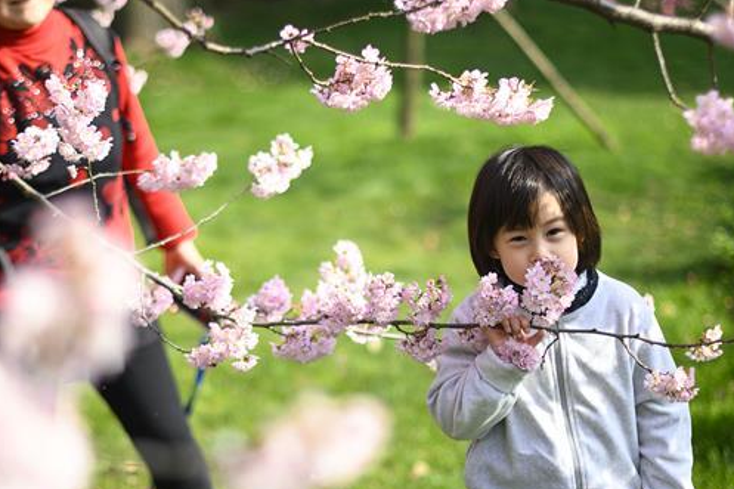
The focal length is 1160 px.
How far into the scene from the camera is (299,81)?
1309 cm

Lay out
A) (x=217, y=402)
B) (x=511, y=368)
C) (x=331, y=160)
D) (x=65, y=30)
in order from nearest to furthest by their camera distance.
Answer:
1. (x=511, y=368)
2. (x=65, y=30)
3. (x=217, y=402)
4. (x=331, y=160)

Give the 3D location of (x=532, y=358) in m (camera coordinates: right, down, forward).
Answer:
(0.30, 0.21, 2.12)

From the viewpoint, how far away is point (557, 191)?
2.27 meters

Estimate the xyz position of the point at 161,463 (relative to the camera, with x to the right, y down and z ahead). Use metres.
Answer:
(-0.56, 0.60, 3.14)

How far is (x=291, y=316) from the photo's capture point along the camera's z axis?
97.7 inches

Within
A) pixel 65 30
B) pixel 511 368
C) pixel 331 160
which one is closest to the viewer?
pixel 511 368

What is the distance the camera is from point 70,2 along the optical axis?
44.4 ft

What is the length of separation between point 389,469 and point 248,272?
240cm

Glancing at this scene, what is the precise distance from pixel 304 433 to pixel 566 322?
0.82 m

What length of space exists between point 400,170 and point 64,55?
19.8 feet

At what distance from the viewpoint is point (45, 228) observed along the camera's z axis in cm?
284

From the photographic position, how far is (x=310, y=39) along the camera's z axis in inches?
92.7

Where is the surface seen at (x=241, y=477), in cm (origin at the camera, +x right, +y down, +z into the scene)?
(-17, 32, 156)

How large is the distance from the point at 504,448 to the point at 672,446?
0.33 metres

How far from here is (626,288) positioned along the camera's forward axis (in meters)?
2.37

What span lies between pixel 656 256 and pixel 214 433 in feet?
10.4

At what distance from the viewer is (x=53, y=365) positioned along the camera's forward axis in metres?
1.27

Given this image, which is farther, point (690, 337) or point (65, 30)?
point (690, 337)

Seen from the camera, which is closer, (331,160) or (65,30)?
(65,30)

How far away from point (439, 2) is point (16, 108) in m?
1.05

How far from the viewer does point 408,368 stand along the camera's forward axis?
553 centimetres

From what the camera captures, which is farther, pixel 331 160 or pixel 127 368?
pixel 331 160
